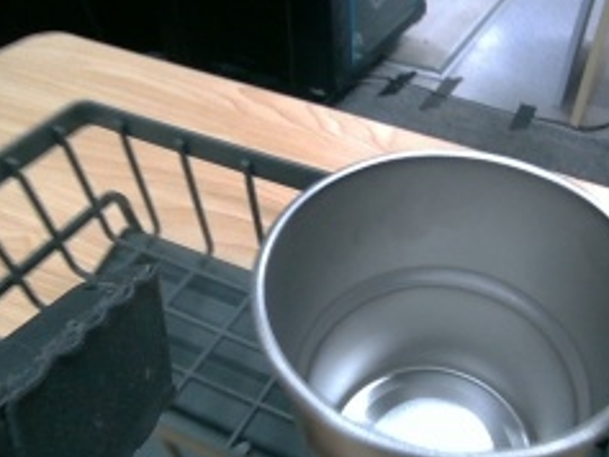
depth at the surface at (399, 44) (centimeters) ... 191.0
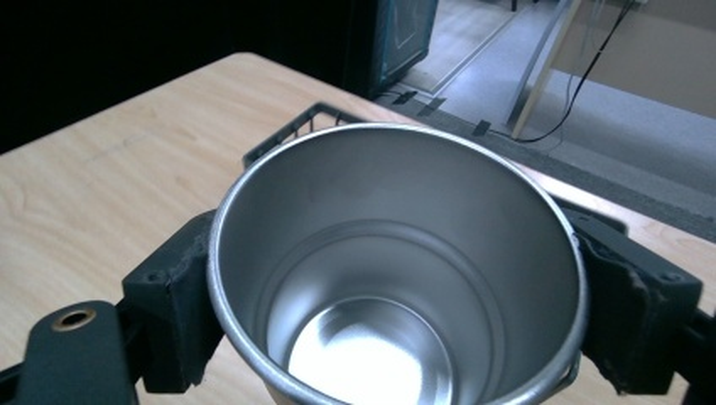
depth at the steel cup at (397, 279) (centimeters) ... 12.9
